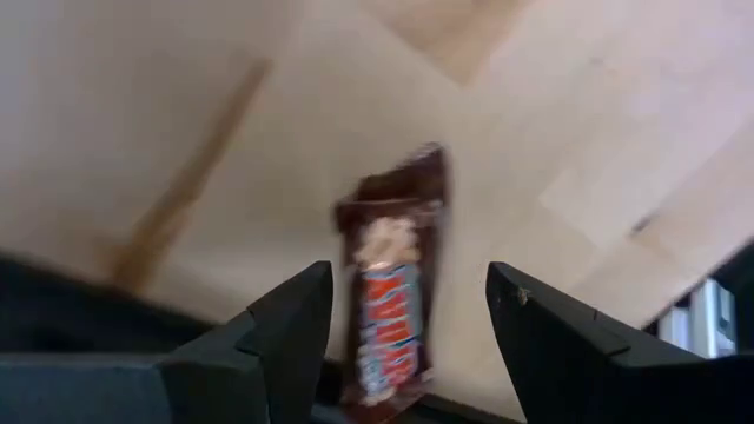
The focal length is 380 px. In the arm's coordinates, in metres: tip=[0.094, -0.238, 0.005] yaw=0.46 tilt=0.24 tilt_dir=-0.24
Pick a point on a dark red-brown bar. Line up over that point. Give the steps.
Dark red-brown bar: at (389, 293)
Where the gripper would land: (409, 269)
Offset right in the picture: about -0.007 m
Offset up in the picture: about -0.007 m
Picture right, in the arm's axes = (cos(yaw), sin(yaw)) = (cos(0.46), sin(0.46)) = (0.896, 0.444)
Picture up, in the arm's axes = (-sin(yaw), cos(yaw)) = (-0.444, 0.896)
Move = offset right * picture right + offset up * picture up = -0.007 * (0.896, 0.444) + (-0.007) * (-0.444, 0.896) = (-0.003, -0.009) m
Target = tip + move = (0.094, -0.238) + (-0.003, -0.009) = (0.091, -0.247) m
Distance to move = sqrt((-0.003)^2 + (-0.009)^2) = 0.009 m
Lined up before moving (within 0.02 m)? 0.009 < 0.02, so yes
